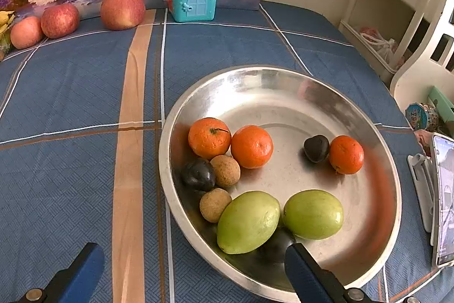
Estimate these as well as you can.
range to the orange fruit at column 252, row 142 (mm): 185
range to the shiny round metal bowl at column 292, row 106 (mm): 242
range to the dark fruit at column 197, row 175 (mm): 172
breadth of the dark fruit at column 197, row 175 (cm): 2.3
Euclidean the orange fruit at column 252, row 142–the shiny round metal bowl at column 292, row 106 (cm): 10.3
